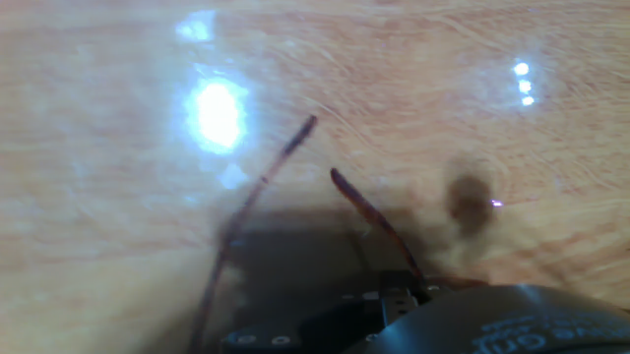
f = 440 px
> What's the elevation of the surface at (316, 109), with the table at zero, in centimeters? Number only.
0.0
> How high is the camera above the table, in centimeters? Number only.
20.8
